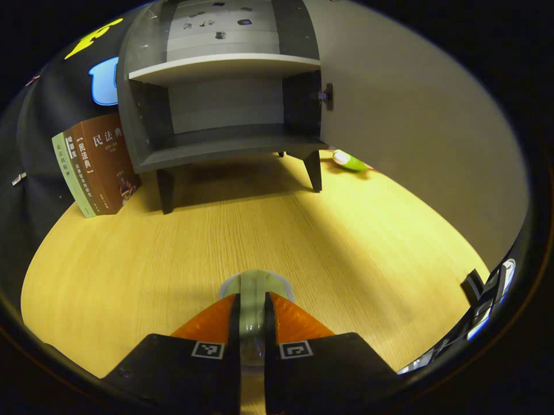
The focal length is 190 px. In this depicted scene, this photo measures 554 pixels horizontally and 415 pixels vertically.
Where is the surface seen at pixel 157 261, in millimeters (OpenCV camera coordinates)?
(-182, 97, 232)

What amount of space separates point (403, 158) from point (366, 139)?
66 mm

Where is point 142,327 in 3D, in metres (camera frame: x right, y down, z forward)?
(-0.162, 0.175, 0.137)

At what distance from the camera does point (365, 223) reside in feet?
1.082

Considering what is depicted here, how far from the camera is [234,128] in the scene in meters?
0.446

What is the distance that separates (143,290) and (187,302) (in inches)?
2.89

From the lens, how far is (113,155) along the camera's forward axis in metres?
0.313

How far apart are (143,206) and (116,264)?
0.186m

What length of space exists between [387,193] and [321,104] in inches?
12.07

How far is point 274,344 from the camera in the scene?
0.068m

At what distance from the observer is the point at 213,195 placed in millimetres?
391

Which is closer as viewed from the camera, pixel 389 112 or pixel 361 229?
pixel 389 112

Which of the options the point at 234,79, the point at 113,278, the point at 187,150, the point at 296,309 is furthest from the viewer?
the point at 234,79

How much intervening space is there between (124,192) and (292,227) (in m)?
0.436

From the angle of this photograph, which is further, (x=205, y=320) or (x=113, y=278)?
(x=113, y=278)

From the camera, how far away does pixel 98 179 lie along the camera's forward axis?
26.2cm

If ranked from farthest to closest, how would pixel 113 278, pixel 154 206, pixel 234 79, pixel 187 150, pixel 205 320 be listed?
1. pixel 234 79
2. pixel 154 206
3. pixel 187 150
4. pixel 113 278
5. pixel 205 320

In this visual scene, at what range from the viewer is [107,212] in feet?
1.022

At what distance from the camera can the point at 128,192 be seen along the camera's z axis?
0.382m

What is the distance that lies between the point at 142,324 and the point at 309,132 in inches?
19.20

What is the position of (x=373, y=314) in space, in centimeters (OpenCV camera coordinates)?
(13.2, 15.4, 17.9)

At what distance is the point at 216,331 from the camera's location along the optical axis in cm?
7.8

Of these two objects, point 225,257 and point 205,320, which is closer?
point 205,320
